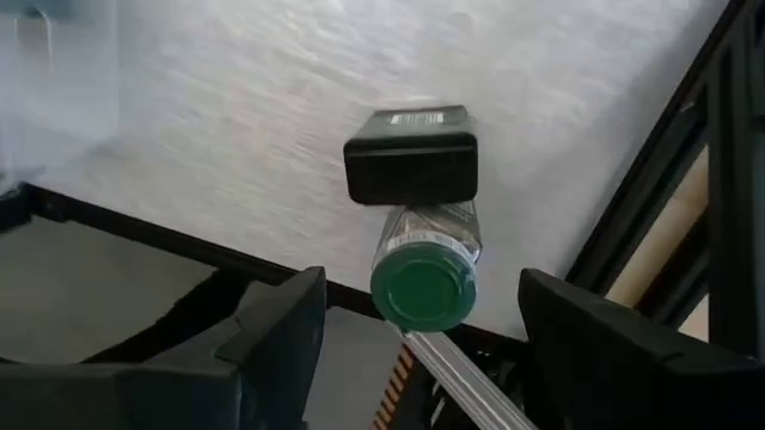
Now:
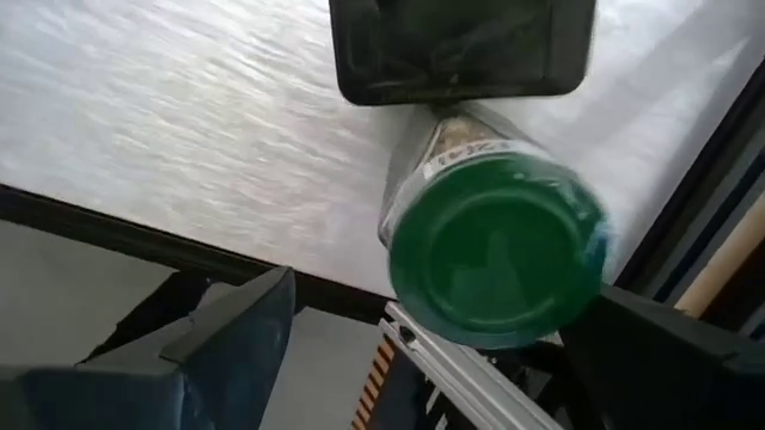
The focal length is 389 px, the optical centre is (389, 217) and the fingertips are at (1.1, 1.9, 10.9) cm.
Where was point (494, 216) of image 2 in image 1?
[420, 270]
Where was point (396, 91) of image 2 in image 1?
[378, 199]
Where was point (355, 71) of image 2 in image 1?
[359, 190]
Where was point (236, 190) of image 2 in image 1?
[287, 226]
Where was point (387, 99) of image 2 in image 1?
[374, 202]
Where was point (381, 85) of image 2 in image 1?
[370, 196]
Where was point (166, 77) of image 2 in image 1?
[246, 156]
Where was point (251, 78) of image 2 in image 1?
[301, 157]
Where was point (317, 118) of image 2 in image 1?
[342, 183]
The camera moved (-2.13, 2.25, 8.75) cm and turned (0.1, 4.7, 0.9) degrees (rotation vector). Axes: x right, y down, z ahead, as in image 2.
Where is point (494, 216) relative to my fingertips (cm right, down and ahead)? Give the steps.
Match in image 1: (420, 270)
Lens distortion: small
Without the rotation = (420, 270) rotated by (-0.1, -4.7, -0.9) degrees = (389, 270)
Disparity in x = 389 - 494 = -105 px
Pixels from centre = 389 - 389 = 0 px
Depth = (focal length * move right - pixels from centre * move ahead) / disparity = (389 * (-2.13) - 0 * 8.75) / (-105) = (-828.57 - 0) / (-105) = -828.57 / (-105) = 7.9 cm
Right of the camera = (x - centre x) * depth / focal length = (494 - 389) * 7.9 / 389 = 2.1 cm
Down from the camera = (y - centre y) * depth / focal length = (216 - 217) * 7.9 / 389 = 0.0 cm
From the fingertips = (right, down, depth) - fingertips = (2.1, 0.0, 7.9) - (1.1, 1.9, 10.9) = (1.0, -1.9, -3.0) cm
Between the fingers? no
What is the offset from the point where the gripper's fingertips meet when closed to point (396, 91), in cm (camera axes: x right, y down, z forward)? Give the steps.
Match in image 1: (378, 199)
Lens distortion: small
Without the rotation = (378, 199) rotated by (-0.1, -4.7, -0.9) degrees = (346, 200)
Disparity in y = 200 - 91 = 109 px
Pixels from centre = 200 - 217 = -17 px
Depth = (focal length * move down - pixels from centre * move ahead) / disparity = (389 * 2.25 - (-17) * 8.75) / 109 = (875.25 - (-148.75)) / 109 = 1024 / 109 = 9.4 cm
Right of the camera = (x - centre x) * depth / focal length = (396 - 389) * 9.4 / 389 = 0.2 cm
Down from the camera = (y - centre y) * depth / focal length = (91 - 217) * 9.4 / 389 = -3.0 cm
From the fingertips = (right, down, depth) - fingertips = (0.2, -3.0, 9.4) - (1.1, 1.9, 10.9) = (-0.9, -4.9, -1.5) cm
Between the fingers? no
